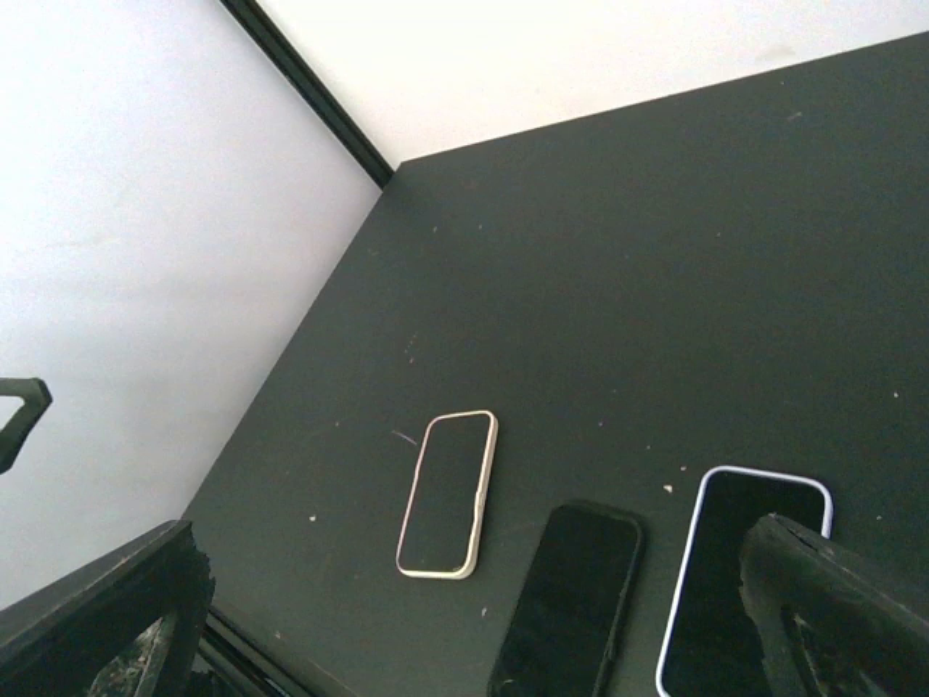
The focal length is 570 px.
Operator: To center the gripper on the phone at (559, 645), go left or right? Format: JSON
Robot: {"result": "right"}
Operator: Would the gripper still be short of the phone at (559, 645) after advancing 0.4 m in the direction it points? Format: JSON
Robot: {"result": false}
